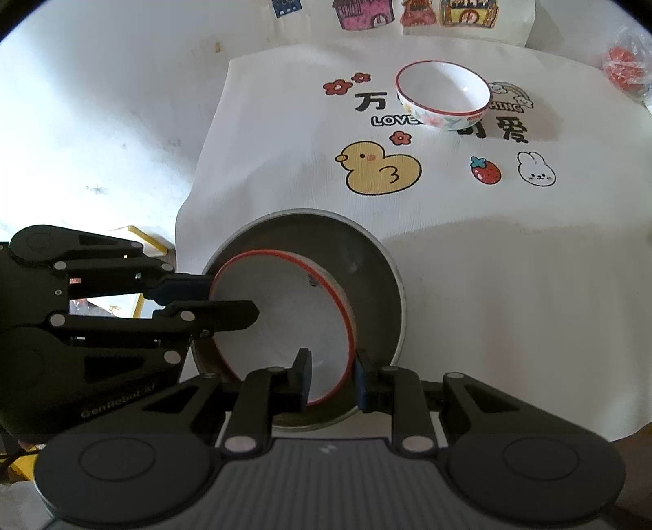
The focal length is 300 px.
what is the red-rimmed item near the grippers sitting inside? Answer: it's inside a round gray metal bowl.
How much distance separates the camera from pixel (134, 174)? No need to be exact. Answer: 59 cm.
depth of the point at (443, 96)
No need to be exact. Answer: 24 cm.
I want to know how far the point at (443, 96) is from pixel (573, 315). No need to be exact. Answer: 23 cm.
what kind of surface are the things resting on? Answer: a white cloth with cartoon prints
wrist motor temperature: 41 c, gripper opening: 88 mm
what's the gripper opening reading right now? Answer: 88 mm
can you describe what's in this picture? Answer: black robot grippers are around a metal bowl holding a white red-rimmed bowl, with another small bowl farther back on a cloth printed with cartoons.
